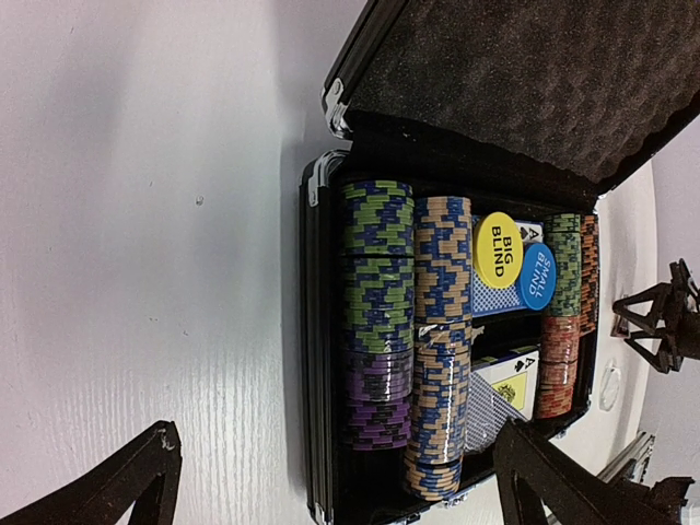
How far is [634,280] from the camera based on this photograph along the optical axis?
1.485 feet

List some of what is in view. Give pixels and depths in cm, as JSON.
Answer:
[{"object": "yellow disc", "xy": [497, 248], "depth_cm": 22.5}, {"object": "blue disc", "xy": [537, 276], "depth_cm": 24.7}]

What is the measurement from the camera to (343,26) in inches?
8.48

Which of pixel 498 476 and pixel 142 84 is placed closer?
pixel 498 476

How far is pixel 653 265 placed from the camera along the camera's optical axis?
1.683 ft

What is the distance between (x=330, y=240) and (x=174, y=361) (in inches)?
3.82

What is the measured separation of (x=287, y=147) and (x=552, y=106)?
166 mm

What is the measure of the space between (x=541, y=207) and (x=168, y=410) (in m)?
0.27

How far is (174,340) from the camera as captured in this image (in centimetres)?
16.6

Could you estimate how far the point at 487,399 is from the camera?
0.755 feet

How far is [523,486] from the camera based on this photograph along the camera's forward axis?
0.08 meters

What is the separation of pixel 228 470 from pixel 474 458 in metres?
0.16

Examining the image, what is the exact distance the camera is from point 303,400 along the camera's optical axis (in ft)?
0.60

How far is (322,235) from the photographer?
166 millimetres

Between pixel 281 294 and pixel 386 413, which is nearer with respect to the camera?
pixel 386 413

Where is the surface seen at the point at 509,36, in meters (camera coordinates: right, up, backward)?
(0.082, 0.106, -0.146)

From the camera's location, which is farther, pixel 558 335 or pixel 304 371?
pixel 558 335

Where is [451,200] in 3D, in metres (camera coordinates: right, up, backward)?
(0.059, 0.029, -0.190)
